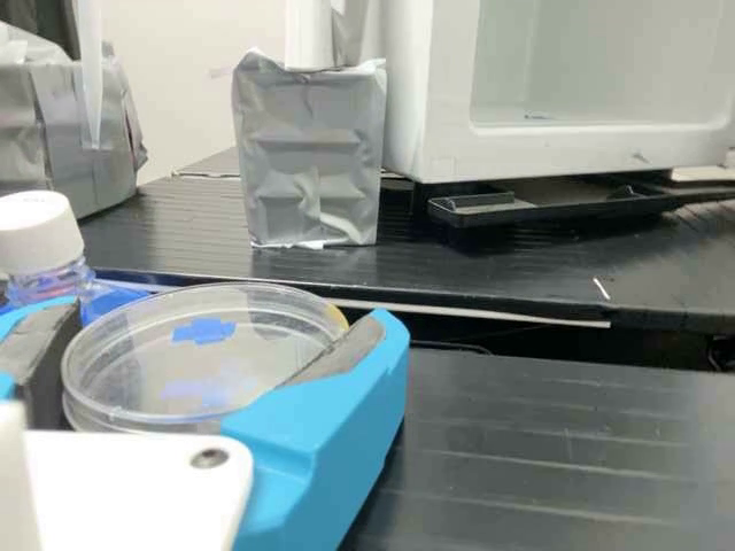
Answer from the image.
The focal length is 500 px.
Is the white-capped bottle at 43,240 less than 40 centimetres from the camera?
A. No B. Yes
B
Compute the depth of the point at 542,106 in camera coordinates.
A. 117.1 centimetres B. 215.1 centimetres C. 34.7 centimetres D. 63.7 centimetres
D
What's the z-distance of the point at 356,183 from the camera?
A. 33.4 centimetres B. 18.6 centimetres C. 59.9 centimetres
A
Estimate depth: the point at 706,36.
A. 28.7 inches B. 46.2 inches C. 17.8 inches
C
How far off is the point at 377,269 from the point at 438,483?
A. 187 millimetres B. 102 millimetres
A
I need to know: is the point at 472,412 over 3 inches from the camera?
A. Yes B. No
A
